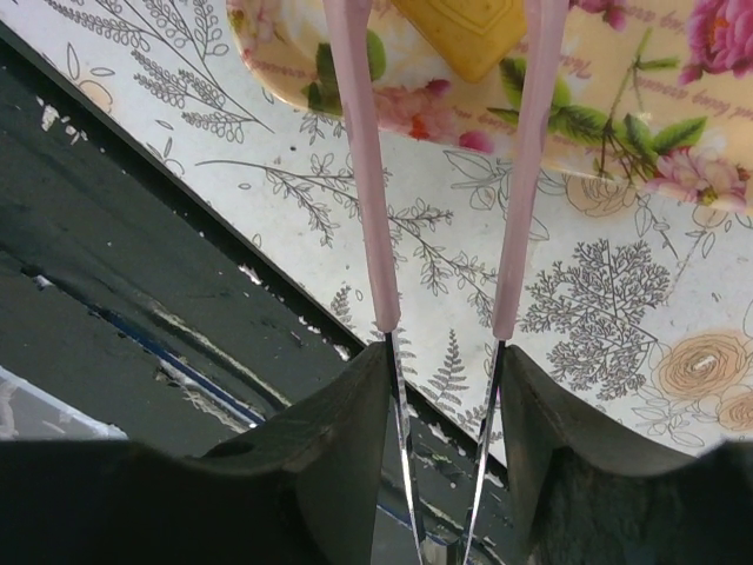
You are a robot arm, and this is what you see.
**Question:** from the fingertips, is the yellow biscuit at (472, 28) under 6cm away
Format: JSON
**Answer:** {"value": false}

